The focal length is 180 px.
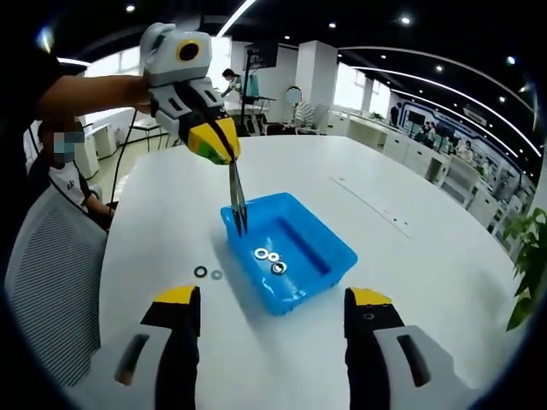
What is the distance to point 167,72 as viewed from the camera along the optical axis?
0.12 meters

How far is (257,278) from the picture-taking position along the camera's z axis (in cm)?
18.6

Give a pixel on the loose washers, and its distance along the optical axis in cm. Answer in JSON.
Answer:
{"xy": [217, 275], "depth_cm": 22.2}

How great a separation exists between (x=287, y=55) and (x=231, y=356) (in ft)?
16.77

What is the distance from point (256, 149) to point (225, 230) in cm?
44.1

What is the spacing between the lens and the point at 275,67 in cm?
343.4

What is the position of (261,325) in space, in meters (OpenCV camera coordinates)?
(-0.015, 0.133, 0.173)

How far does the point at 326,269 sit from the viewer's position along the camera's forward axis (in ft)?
0.79

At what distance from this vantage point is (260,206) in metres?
0.29

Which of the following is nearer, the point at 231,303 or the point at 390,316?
the point at 390,316

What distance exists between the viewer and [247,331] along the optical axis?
0.541ft

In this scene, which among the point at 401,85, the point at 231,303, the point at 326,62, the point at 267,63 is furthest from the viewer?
the point at 401,85

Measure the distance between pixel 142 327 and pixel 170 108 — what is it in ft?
0.62

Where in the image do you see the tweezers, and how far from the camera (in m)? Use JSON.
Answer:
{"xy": [237, 202], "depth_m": 0.185}

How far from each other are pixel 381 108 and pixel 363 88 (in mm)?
1124

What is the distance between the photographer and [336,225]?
33.1cm

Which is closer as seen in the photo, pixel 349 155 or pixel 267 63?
pixel 349 155

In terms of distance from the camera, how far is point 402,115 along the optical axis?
4.15m

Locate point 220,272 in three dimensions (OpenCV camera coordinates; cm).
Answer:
(-7.3, 8.8, 22.7)

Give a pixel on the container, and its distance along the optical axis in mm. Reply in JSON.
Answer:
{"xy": [320, 264], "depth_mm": 249}
